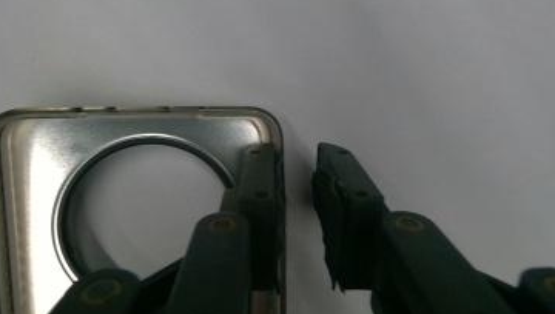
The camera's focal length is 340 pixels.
[INFO] point <554, 167> camera depth: 12.5 centimeters.
[INFO] point <2, 231> camera depth: 9.7 centimeters.
[INFO] point <341, 36> camera depth: 11.1 centimeters.
[INFO] point <188, 43> camera depth: 10.6 centimeters.
[INFO] point <355, 5> camera depth: 11.1 centimeters.
[INFO] point <481, 176> camera depth: 12.2 centimeters.
[INFO] point <71, 148> depth value: 9.8 centimeters.
